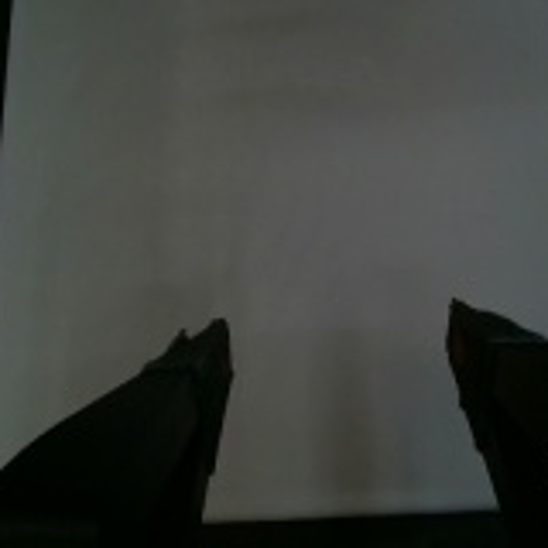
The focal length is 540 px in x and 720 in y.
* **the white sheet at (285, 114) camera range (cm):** 24.7
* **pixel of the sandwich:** Not found
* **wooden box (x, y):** Can't see any wooden box
